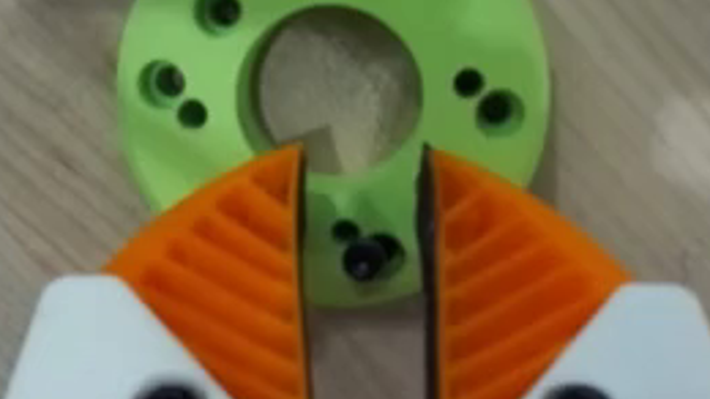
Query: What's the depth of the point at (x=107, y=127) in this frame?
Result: 22.4 cm
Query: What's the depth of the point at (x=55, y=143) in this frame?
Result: 22.5 cm
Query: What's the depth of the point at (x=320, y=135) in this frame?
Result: 22.0 cm
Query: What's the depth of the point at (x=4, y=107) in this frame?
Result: 22.4 cm
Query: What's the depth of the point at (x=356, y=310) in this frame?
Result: 23.0 cm
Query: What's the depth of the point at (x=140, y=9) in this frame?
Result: 21.3 cm
